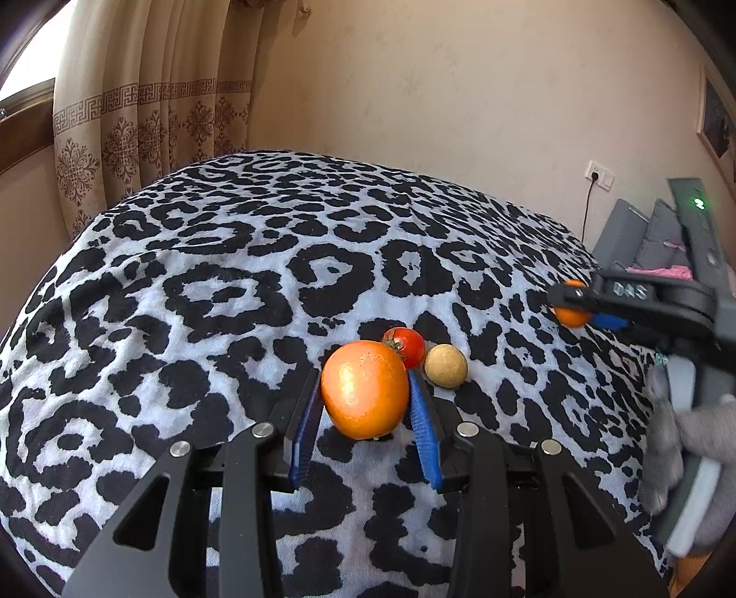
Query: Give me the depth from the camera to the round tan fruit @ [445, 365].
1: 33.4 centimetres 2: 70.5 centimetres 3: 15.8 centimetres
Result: 3
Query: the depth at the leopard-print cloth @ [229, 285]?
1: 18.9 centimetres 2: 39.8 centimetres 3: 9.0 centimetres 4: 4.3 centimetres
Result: 1
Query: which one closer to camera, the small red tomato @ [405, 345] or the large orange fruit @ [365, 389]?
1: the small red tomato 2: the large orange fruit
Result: 2
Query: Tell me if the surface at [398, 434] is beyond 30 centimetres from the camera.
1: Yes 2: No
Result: 2
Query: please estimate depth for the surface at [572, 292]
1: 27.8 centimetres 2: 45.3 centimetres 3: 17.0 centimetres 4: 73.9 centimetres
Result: 3
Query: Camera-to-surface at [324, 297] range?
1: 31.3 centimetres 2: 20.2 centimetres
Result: 2
